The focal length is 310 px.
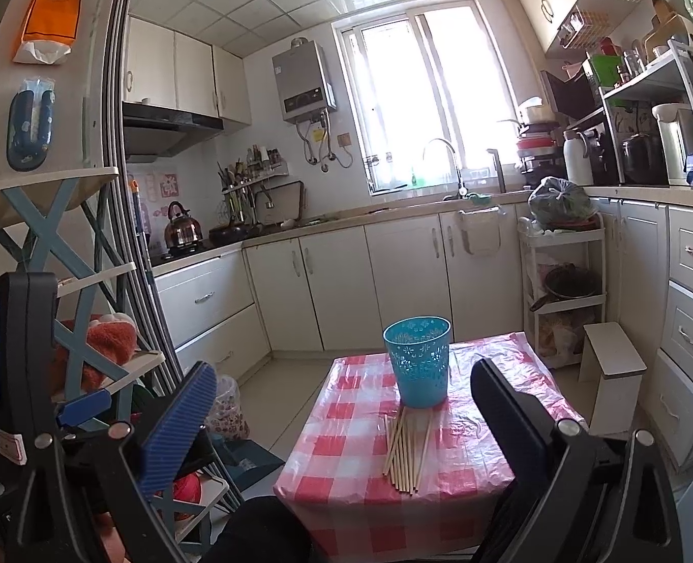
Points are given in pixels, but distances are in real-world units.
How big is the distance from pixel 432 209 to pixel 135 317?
4.084 feet

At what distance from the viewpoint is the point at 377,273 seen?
5.077 ft

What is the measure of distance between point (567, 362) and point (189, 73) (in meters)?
2.58

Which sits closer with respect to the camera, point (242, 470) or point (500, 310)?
point (242, 470)

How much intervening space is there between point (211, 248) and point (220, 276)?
191 millimetres

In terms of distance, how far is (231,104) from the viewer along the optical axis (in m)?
1.86

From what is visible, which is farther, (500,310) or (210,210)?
(210,210)

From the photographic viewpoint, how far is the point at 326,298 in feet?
5.51

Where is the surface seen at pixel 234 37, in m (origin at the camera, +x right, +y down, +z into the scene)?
(-0.801, -1.745, 1.622)

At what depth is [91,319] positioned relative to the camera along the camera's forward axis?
37.2 centimetres

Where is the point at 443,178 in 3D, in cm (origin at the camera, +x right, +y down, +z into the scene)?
(61.5, -65.5, 184.9)

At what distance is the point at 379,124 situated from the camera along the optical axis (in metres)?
1.90

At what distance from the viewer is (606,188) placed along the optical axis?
862 mm

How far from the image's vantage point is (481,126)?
169.1 centimetres

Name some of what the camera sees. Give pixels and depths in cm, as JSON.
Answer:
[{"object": "chopsticks", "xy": [406, 450], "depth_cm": 47.0}, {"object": "cup", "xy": [418, 360], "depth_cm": 54.4}]

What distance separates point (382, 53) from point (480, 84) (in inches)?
27.85

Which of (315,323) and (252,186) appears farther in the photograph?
(252,186)

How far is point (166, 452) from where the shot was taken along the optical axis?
7.4 centimetres
